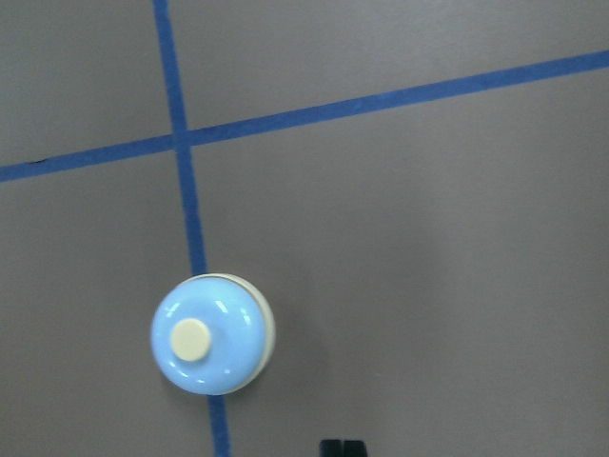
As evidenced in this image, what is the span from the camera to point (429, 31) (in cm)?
26.0

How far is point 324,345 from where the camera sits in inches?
9.73

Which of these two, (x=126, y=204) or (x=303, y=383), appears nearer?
(x=303, y=383)

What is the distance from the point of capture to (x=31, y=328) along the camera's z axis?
10.57 inches

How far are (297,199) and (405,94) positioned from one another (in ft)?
0.289

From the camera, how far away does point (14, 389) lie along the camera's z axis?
266 millimetres

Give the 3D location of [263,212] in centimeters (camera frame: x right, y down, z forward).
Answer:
(-2.5, -0.8, 26.0)

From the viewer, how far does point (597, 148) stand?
0.245m

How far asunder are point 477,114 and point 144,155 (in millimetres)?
200

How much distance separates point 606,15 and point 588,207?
4.45 inches

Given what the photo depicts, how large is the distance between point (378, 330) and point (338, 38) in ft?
0.571

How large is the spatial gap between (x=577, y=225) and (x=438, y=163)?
0.082m

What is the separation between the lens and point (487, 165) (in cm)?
24.9

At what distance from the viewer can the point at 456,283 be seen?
0.799 feet

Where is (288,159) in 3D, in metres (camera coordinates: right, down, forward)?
(-0.009, -0.040, 0.261)

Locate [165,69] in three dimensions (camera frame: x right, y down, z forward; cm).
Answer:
(-8.7, -9.8, 27.3)

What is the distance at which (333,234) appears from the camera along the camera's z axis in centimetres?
25.3

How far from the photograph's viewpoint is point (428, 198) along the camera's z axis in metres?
0.250
